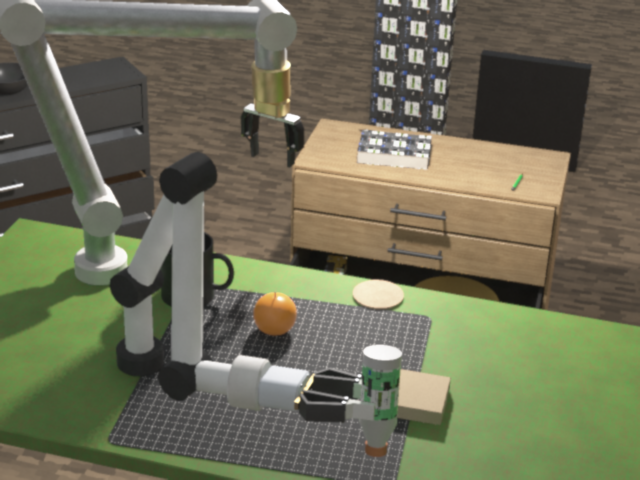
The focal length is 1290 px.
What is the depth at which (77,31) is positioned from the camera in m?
1.968

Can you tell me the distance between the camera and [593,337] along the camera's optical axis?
2097 millimetres

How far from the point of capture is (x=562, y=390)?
6.467ft

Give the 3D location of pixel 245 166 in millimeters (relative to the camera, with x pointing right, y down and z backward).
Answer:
(-248, -245, -4311)

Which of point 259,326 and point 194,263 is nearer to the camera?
point 194,263

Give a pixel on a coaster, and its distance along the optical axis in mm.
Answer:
[378, 294], 2177 mm

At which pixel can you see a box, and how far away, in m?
[422,396], 1.907 m

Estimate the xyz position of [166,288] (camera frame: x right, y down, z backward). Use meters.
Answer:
(-0.252, 0.080, -2.122)

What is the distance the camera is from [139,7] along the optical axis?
6.558 feet

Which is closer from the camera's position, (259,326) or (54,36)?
(259,326)

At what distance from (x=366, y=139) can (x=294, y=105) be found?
1603 mm

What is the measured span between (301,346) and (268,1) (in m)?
0.562

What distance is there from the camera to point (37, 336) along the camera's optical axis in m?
2.050

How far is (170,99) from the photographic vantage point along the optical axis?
4.755 metres

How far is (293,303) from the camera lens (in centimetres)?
206.2

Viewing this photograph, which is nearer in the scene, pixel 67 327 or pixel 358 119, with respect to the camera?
pixel 67 327

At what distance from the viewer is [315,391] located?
178.9cm

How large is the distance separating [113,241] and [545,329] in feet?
2.408

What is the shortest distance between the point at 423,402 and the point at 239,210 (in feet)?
7.281
